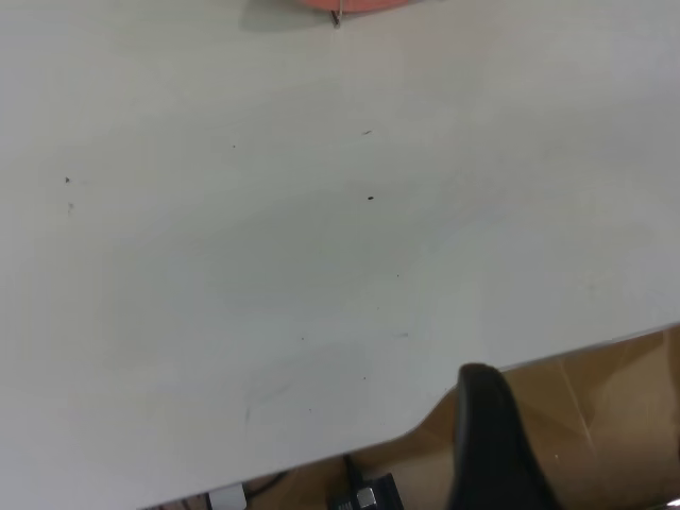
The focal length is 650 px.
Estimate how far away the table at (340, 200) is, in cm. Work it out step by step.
Actual size ≈ 30.7 cm
Edges: (340, 30), (340, 453)
Size in pixels = 453 − 30 = 423 px
Depth = focal length × actual size / size in pixels = 650 × 30.7 / 423 = 47.2 cm
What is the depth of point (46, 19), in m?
0.504
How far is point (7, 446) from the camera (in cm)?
40.6
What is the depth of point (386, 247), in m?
0.439
